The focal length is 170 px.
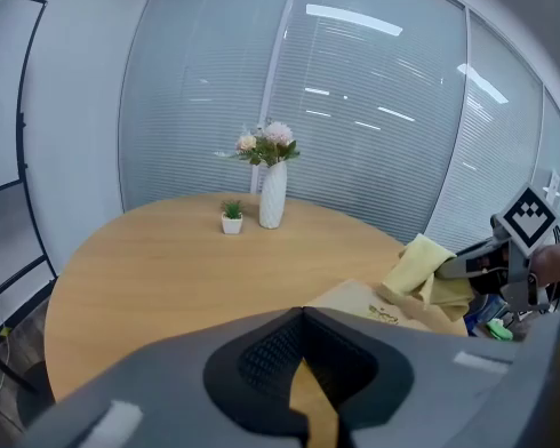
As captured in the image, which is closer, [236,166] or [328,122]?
[328,122]

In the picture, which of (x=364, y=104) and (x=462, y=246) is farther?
(x=462, y=246)

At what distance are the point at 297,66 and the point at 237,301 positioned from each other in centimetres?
101.1

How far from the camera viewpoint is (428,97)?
60.6 centimetres

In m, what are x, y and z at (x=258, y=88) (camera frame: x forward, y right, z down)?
(0.747, -0.124, -0.681)

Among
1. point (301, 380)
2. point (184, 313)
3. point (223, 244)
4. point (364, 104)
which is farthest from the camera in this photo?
point (364, 104)

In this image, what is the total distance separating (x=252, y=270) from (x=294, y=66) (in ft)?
3.118

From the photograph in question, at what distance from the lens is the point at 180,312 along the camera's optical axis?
0.226 meters

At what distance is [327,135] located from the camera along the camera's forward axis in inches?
31.14

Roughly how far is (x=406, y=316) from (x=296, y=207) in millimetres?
623

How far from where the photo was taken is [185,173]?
3.165 ft

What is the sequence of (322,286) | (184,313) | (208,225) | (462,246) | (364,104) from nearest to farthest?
(184,313) < (322,286) < (208,225) < (364,104) < (462,246)

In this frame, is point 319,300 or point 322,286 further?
point 322,286

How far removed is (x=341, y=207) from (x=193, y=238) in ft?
2.482

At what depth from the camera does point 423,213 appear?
2.764 ft

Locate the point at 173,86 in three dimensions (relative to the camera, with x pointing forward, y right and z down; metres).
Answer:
(0.789, -0.651, -0.797)

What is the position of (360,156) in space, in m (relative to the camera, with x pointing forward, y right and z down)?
(0.799, 0.411, -0.359)

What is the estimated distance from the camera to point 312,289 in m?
0.309

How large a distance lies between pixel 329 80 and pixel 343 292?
94.4 cm

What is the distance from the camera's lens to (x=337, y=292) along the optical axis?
24.7cm

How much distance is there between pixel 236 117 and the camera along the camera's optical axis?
2.675 feet

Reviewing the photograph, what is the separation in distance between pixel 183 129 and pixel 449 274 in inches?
48.42

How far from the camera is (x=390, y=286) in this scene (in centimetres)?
22.1
